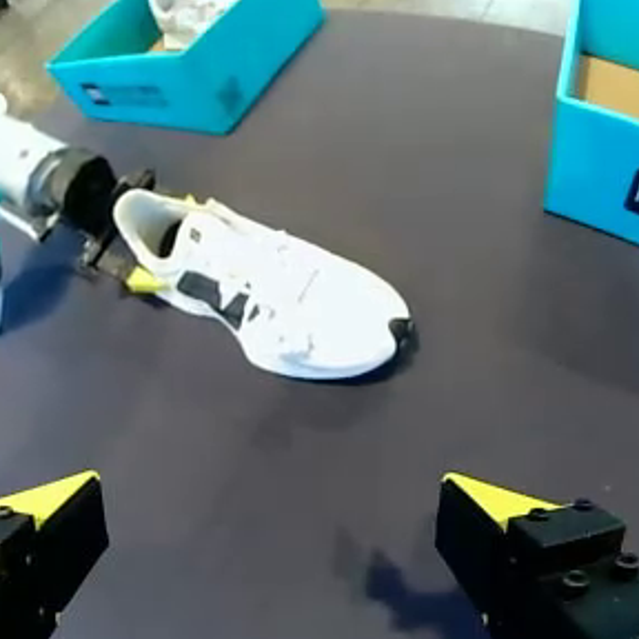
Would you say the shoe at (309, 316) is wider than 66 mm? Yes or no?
Yes.

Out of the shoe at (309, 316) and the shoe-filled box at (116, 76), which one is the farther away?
shoe-filled box

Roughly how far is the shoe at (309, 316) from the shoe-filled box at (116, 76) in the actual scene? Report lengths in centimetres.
48.1

